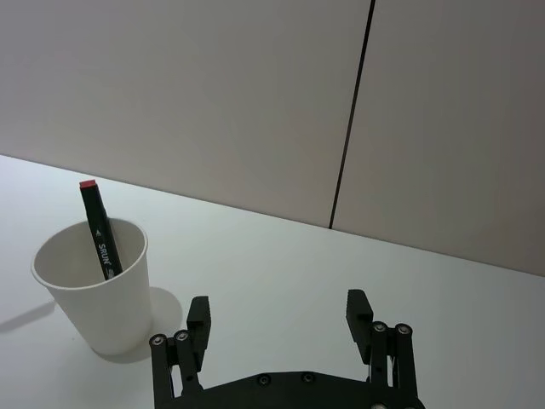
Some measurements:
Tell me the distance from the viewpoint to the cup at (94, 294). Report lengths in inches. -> approx. 10.1 inches
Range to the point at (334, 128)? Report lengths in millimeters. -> approx. 414 millimeters
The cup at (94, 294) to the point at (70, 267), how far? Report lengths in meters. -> approx. 0.077 meters
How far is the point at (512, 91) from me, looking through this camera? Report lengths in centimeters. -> approx. 33.3 centimeters
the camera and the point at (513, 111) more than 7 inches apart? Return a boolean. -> true
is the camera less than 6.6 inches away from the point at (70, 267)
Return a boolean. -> false
